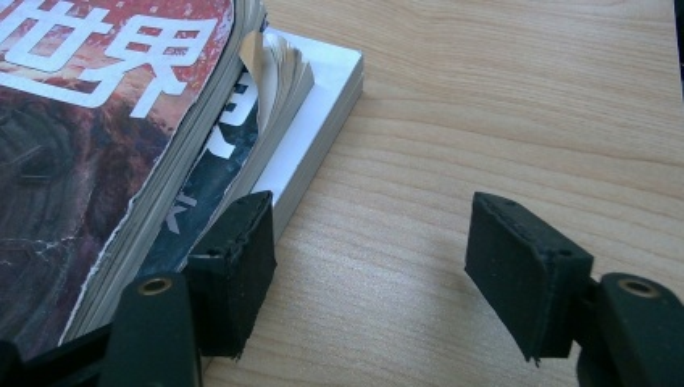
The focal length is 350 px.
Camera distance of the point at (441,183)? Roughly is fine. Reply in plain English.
Around 0.13m.
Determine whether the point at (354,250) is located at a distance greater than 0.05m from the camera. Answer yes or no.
yes
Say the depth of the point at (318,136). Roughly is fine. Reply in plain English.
Looks like 0.12m.
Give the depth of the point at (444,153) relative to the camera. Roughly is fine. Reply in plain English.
The point at (444,153) sits about 0.13m away.
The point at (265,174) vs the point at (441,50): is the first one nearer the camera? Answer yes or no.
yes
